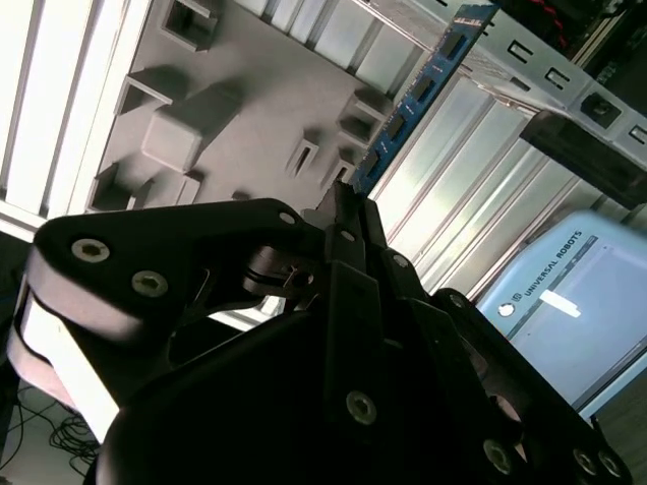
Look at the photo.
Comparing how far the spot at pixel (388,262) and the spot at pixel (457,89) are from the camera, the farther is the spot at pixel (457,89).
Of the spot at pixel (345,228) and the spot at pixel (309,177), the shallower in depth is the spot at pixel (345,228).
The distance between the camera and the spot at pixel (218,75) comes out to 13.0 in.
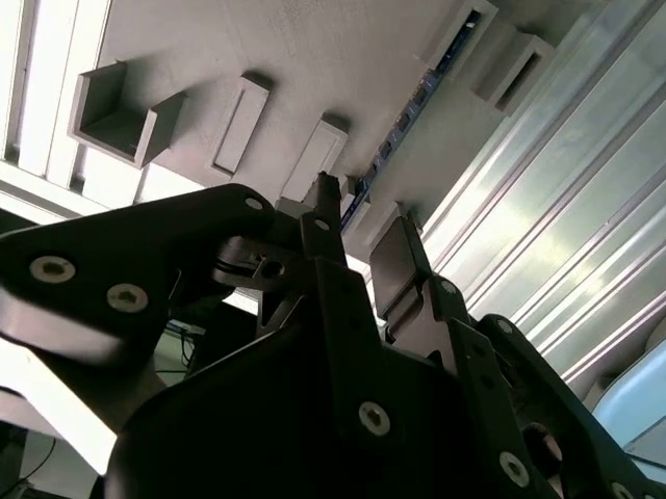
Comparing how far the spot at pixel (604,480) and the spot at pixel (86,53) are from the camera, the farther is the spot at pixel (86,53).
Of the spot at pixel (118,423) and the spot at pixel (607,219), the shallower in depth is the spot at pixel (118,423).
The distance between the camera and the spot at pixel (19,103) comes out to 9.3 in.
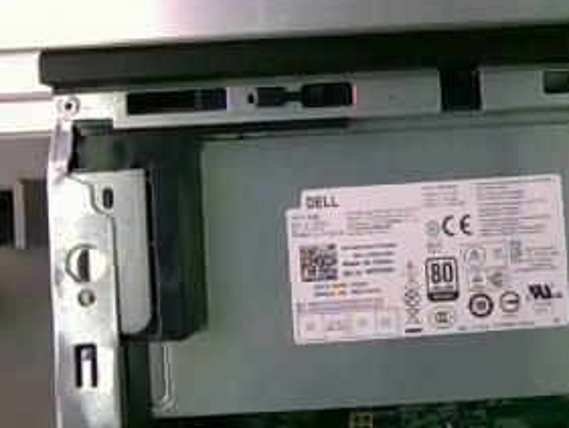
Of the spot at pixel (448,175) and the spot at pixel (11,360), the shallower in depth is the spot at pixel (448,175).
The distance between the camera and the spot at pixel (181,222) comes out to 8.7 in.
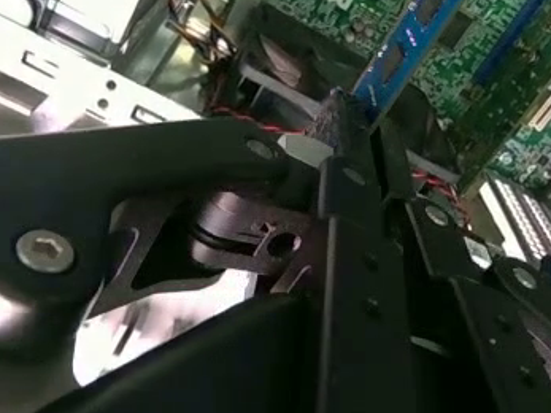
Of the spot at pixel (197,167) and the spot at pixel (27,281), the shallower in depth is the spot at pixel (27,281).
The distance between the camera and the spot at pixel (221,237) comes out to 4.3 in.
